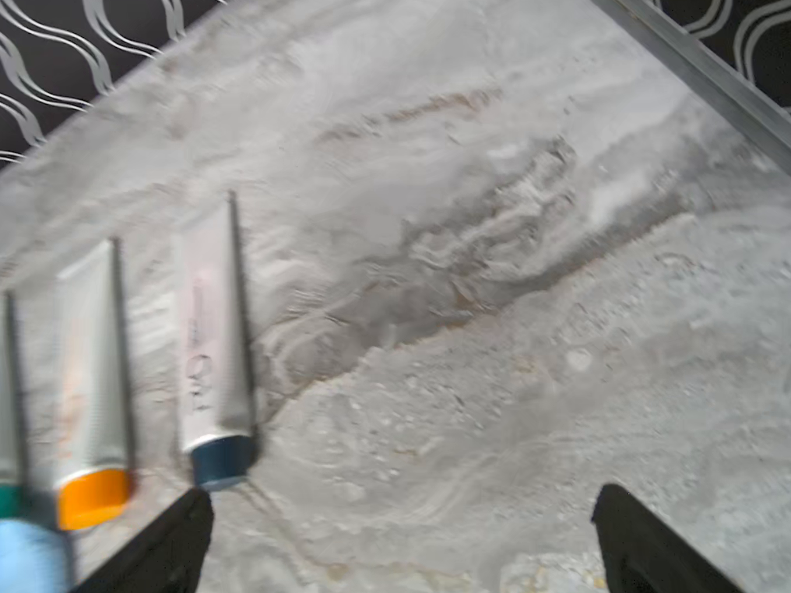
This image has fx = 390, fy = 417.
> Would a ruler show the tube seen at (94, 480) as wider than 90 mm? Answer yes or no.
No.
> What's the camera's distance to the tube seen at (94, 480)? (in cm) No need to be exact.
21 cm.
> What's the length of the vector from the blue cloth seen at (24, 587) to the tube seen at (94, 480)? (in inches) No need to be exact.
3 in.
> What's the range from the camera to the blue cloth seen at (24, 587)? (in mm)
230 mm.
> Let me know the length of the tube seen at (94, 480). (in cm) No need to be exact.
18 cm.
